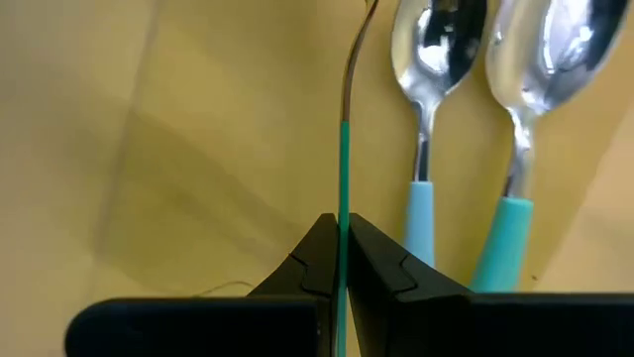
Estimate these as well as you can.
Could you tell me how far apart the thin green-handled utensil at [344, 149] and the spot at [117, 262] really are? Answer in a sentence.
Answer:
Measured point to point, the thin green-handled utensil at [344, 149] and the spot at [117, 262] are 10.0 cm apart.
Can you estimate how far the spot at [99, 262] is from the spot at [286, 151]? Answer in a sentence.
Answer:
In the real scene, the spot at [286, 151] and the spot at [99, 262] are separated by 8.7 cm, point to point.
Give me the depth of the thin green-handled utensil at [344, 149]. Answer in a sentence.
Answer:
From the viewpoint of this photo, the thin green-handled utensil at [344, 149] is 11.9 cm away.
Tell me the distance between the camera and the spot at [275, 31]. Answer in a sentence.
Answer:
The z-distance from the camera to the spot at [275, 31] is 11.2 cm.
What is the depth value of the spot at [99, 262]? Answer in a sentence.
Answer:
Looking through the camera, the spot at [99, 262] is about 12.7 cm away.
